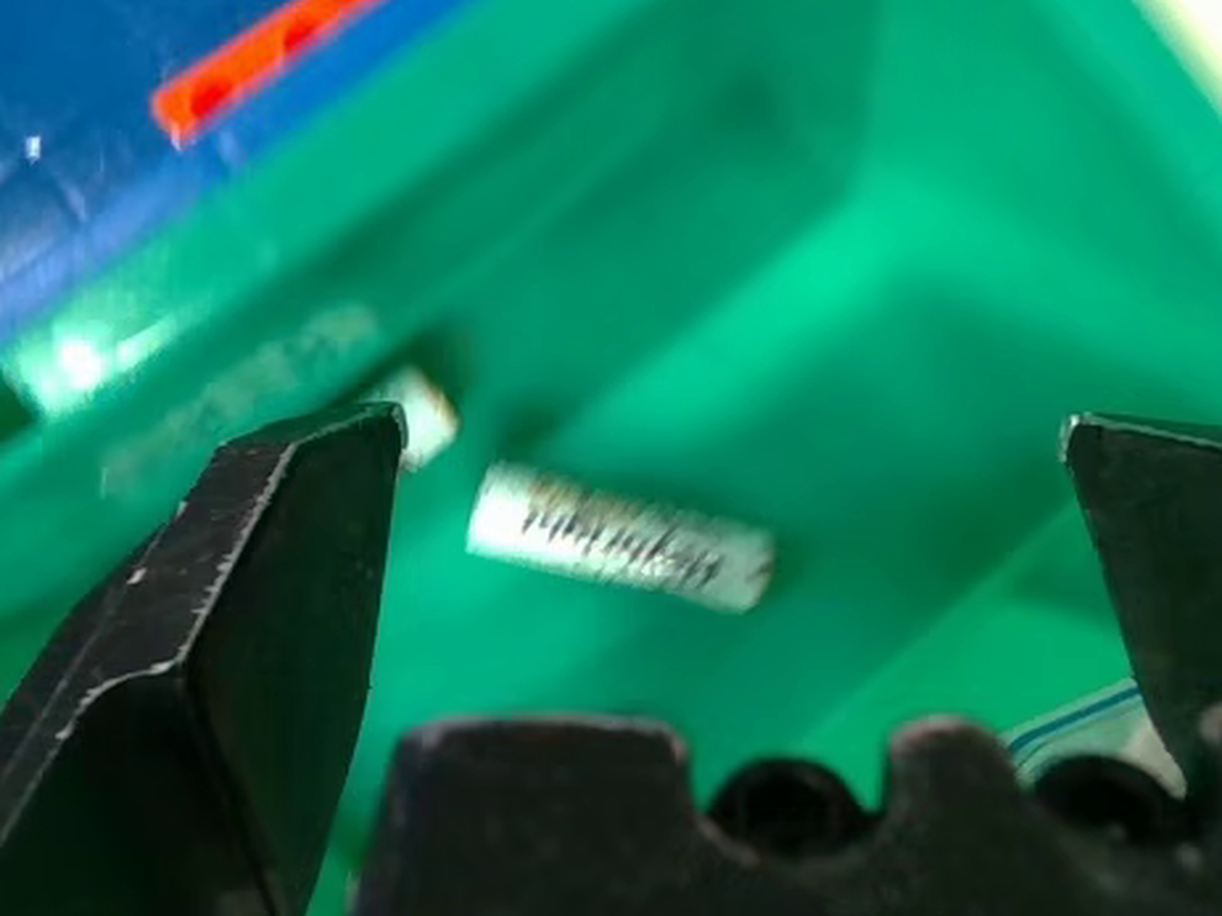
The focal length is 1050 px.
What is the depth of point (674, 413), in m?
0.18
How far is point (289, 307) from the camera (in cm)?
10.7
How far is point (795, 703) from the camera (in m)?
0.18
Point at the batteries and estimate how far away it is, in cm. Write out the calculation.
Location: (618, 539)
Endpoints: (476, 504), (771, 578)
Size in pixels = √((771 − 476)² + (578 − 504)²) = 304 px
Actual size ≈ 5.2 cm
Depth = focal length × actual size ÷ size in pixels = 1050 × 5.2 ÷ 304 = 18.0 cm
